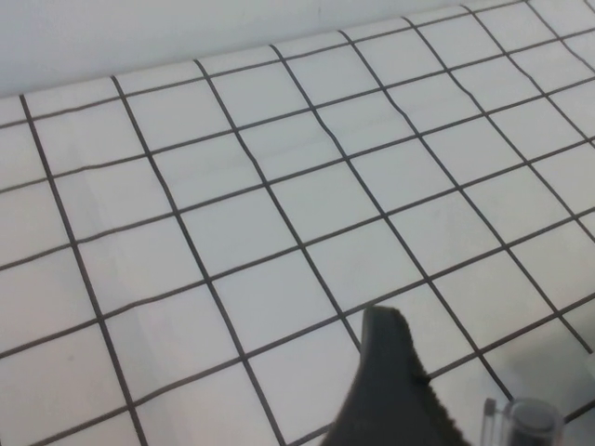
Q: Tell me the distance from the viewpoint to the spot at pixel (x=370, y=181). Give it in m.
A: ~0.300 meters
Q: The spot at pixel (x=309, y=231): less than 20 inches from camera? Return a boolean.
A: true
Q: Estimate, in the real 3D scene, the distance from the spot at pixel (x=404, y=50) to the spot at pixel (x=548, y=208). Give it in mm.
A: ~137 millimeters
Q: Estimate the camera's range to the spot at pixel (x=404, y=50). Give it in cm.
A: ~36.4 centimeters
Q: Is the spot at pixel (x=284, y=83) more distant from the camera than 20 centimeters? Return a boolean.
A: true
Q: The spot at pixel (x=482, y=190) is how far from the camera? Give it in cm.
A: ~30.4 centimeters
